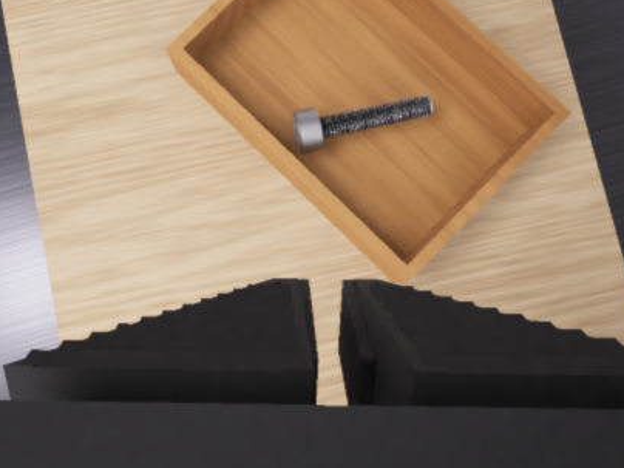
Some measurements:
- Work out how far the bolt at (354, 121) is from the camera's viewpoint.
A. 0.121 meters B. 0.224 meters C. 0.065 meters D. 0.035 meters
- B.
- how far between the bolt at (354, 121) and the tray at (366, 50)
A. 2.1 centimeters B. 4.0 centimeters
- B.
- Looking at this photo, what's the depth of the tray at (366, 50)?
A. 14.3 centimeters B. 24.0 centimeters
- B.
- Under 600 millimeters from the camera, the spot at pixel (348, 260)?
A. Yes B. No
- A.
